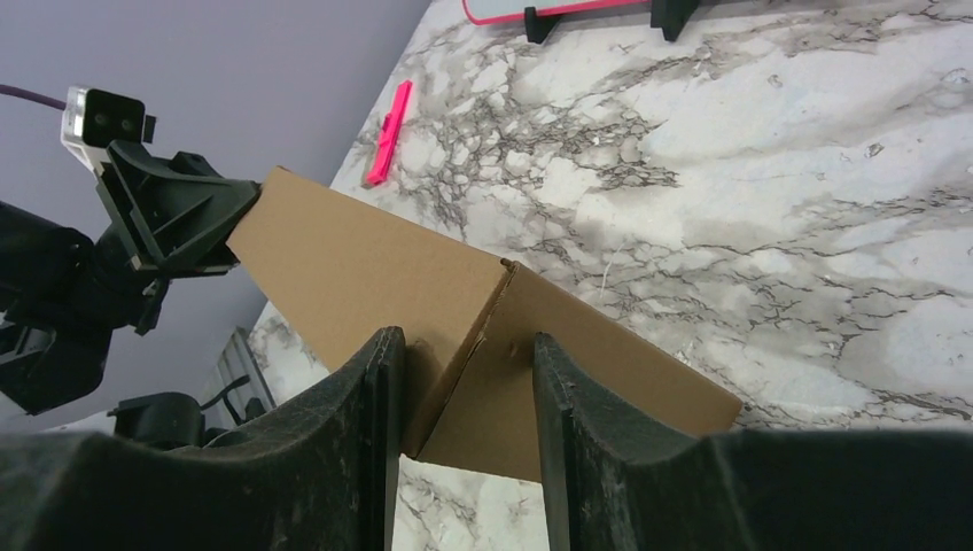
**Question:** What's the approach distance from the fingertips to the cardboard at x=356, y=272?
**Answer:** I'd say 1.6 in.

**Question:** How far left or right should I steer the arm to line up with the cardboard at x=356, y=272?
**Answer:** Probably 1.8 in left.

